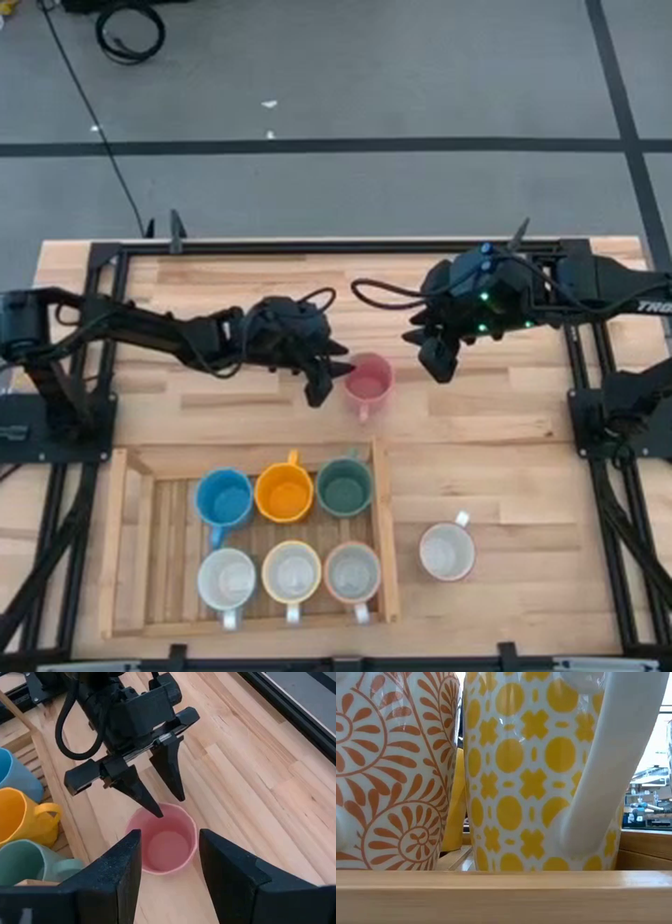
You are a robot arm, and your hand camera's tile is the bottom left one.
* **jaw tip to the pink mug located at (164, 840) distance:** 25.1 cm
